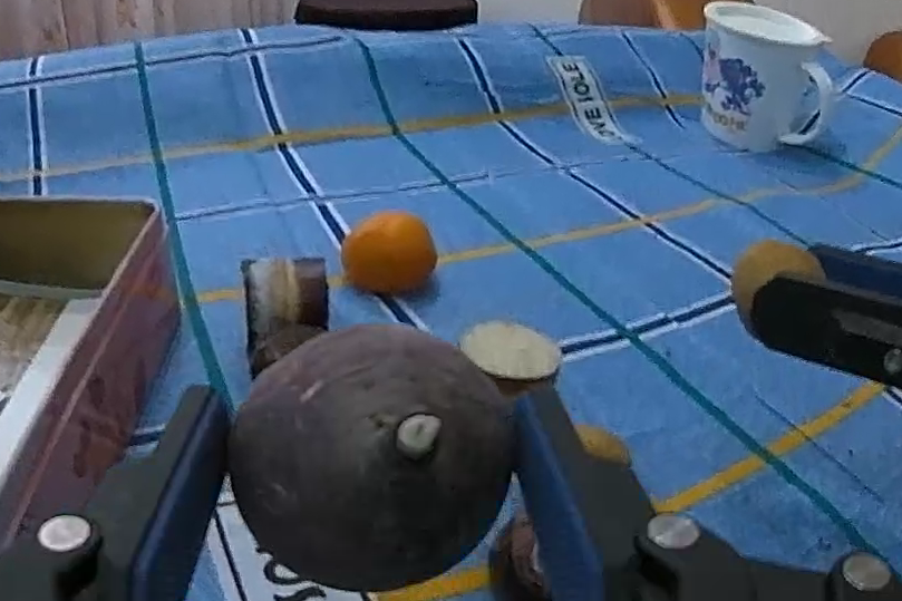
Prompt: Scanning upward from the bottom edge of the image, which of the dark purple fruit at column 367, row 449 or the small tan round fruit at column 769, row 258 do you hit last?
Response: The small tan round fruit.

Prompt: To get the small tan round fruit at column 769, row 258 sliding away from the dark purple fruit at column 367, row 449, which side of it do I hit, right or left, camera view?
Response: Left.

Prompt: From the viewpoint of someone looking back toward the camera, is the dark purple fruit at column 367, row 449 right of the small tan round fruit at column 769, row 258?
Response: Yes.

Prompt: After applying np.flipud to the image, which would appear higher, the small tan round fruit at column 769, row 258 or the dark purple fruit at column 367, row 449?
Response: The dark purple fruit.

